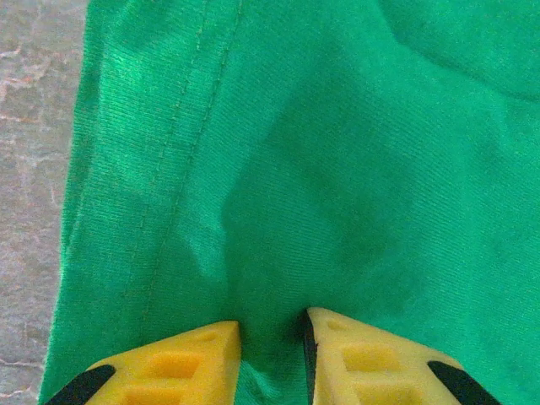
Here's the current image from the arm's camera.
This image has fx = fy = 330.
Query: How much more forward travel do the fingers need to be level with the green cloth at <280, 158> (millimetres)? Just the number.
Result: 9
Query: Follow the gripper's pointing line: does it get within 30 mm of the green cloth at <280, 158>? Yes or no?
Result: No.
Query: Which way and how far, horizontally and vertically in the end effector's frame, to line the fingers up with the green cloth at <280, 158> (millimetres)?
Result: 2 right and 47 up
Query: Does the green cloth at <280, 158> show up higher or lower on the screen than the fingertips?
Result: Higher.
